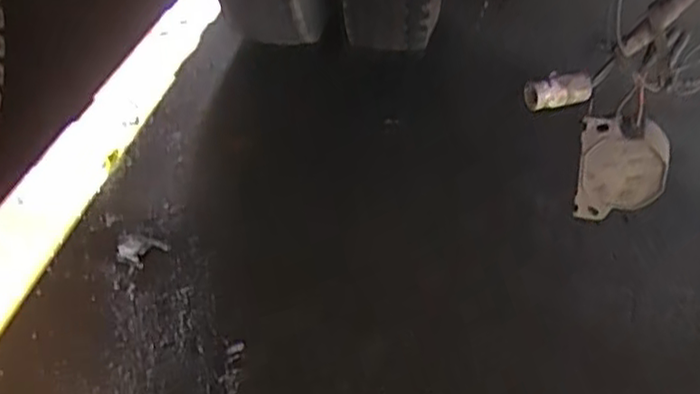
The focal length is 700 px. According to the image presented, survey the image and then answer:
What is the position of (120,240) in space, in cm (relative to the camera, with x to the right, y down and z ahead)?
(-35.9, 6.9, 110.2)

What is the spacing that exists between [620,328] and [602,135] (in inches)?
19.81

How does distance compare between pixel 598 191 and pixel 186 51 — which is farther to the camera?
pixel 186 51

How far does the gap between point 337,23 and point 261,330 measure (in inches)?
45.41

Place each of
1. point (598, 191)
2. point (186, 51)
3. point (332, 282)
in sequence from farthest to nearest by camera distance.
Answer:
point (186, 51)
point (332, 282)
point (598, 191)

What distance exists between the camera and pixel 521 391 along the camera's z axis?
2.849ft

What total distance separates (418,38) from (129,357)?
104.1 centimetres

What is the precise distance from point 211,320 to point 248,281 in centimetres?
8.7

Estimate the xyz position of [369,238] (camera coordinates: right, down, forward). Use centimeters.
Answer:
(2.9, 6.2, 105.5)

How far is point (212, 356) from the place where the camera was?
0.963 metres

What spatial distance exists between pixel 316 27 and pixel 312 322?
3.667 ft

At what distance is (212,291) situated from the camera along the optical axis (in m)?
1.024

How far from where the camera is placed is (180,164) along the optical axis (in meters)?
1.302

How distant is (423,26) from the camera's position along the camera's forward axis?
5.307 feet

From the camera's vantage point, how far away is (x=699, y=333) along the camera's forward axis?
989 mm

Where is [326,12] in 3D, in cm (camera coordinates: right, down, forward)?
(-6.3, -48.5, 184.2)

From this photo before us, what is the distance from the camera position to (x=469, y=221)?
1164 millimetres

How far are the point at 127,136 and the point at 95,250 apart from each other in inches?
19.81

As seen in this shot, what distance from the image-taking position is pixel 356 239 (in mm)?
1039

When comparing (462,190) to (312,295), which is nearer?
(312,295)

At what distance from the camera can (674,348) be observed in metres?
0.967

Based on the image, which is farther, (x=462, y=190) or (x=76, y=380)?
(x=462, y=190)

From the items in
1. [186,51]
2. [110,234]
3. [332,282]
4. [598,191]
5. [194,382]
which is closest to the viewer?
[598,191]
